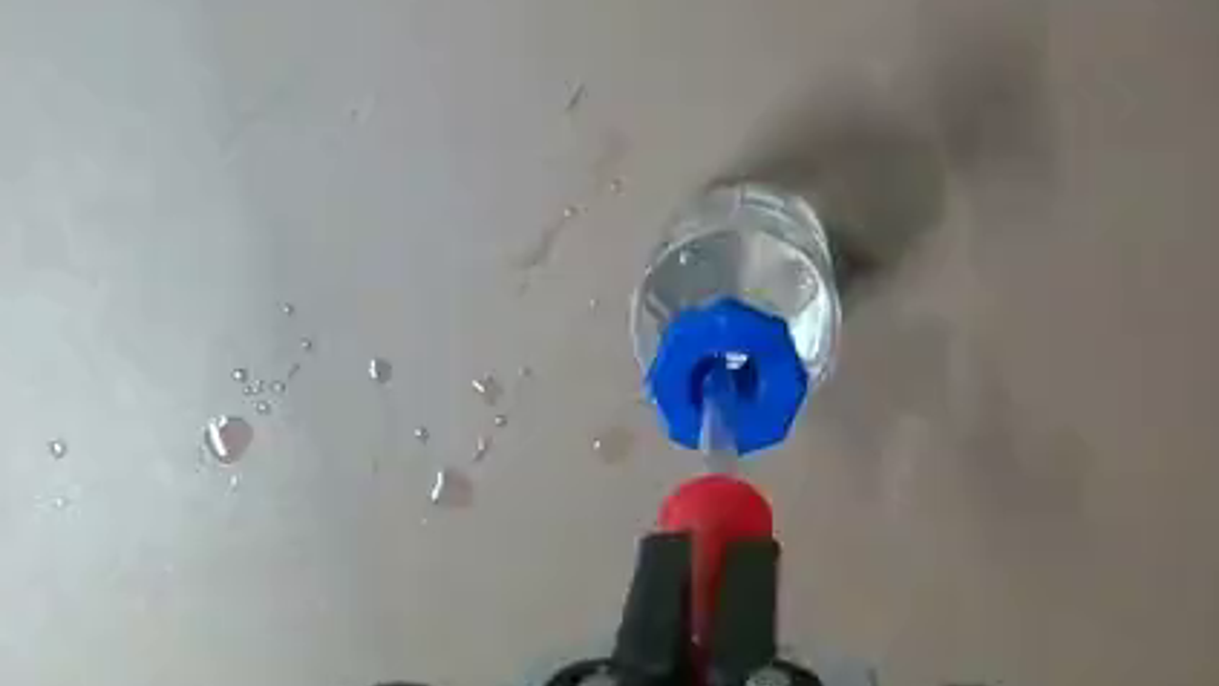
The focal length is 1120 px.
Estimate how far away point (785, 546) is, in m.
0.376
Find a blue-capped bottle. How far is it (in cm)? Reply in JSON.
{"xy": [736, 309], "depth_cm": 25.0}
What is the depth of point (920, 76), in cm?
34.0
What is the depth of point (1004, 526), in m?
0.376
